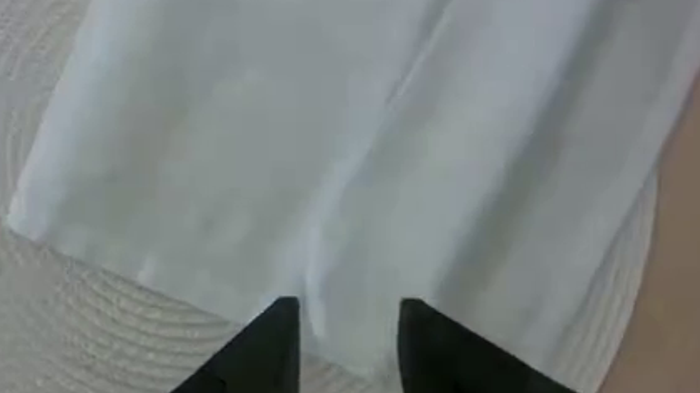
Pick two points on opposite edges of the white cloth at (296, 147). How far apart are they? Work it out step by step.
True size ≈ 25.1 cm
Endpoints: (34, 147), (659, 147)
Apparent size = 659 - 34 = 625 px
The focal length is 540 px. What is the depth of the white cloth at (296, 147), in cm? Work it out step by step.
Distance = focal length * true size / apparent size = 540 * 25.1 / 625 = 21.7 cm
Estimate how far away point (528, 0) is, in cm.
21.2
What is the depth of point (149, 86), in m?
0.21
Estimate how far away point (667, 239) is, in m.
0.22
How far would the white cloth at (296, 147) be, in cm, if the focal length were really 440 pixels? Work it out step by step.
Distance = focal length * true size / apparent size = 440 * 25.1 / 625 = 17.7 cm
